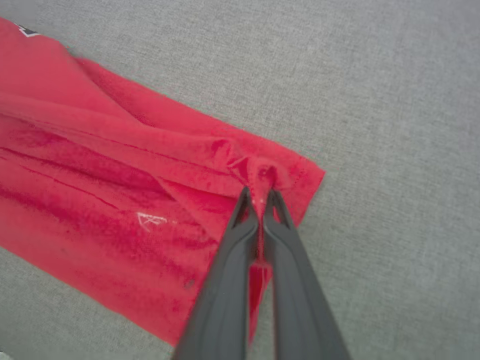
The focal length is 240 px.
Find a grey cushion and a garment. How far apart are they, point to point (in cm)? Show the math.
Grey cushion: pixel (417, 91), depth ≈ 17.1 cm
Garment: pixel (95, 175), depth ≈ 15.9 cm
Gap in the image plane ≈ 22.8 cm
Depth gap = 17.1 - 15.9 = 1.2 cm
Total distance = √(gap in the image plane² + depth gap²) = √(22.8² + 1.2²) = 22.8 cm
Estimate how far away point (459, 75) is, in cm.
17.6
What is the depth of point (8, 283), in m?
0.158
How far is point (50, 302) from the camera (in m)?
0.153
